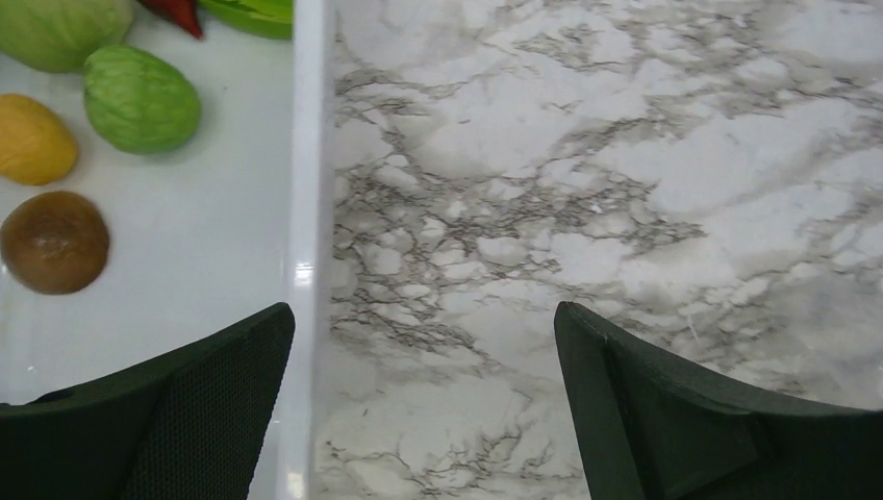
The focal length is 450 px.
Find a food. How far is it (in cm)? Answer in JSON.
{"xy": [142, 100], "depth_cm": 29.9}
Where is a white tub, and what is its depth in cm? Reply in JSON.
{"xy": [308, 207], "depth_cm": 21.0}
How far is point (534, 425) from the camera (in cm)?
34.4
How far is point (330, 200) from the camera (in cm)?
34.9
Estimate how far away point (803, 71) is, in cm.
37.2
